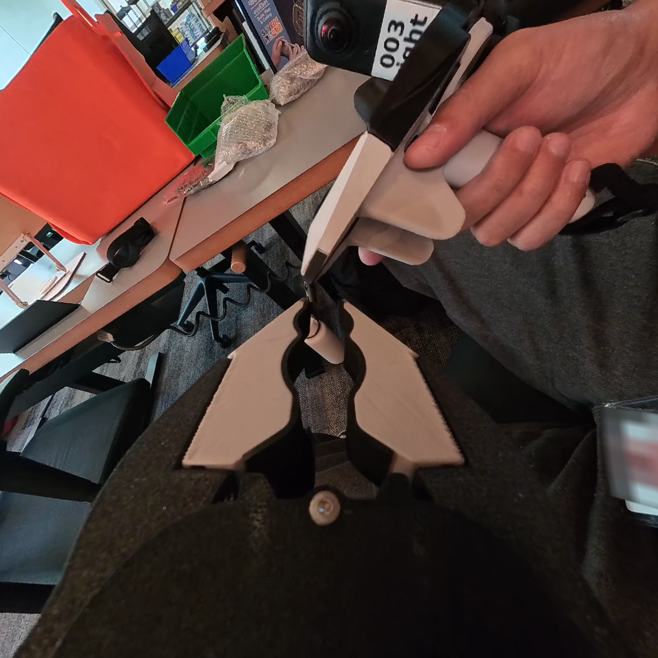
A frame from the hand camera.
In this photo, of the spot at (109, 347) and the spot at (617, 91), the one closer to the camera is the spot at (617, 91).
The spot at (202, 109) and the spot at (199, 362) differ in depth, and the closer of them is the spot at (202, 109).
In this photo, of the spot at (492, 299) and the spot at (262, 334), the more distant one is the spot at (492, 299).
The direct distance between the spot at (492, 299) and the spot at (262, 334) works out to 27cm.
